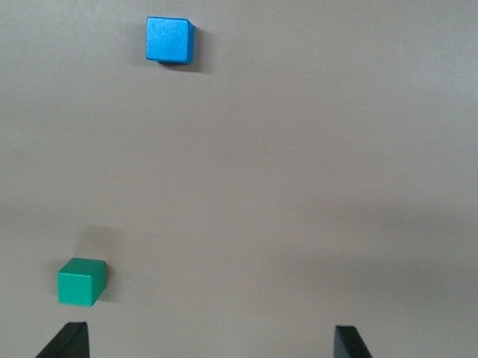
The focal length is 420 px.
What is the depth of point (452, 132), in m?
0.556
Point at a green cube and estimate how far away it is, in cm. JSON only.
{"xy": [83, 276], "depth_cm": 57.1}
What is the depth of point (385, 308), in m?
0.620
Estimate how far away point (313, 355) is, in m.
0.643
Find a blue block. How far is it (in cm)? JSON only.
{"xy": [169, 36], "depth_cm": 49.0}
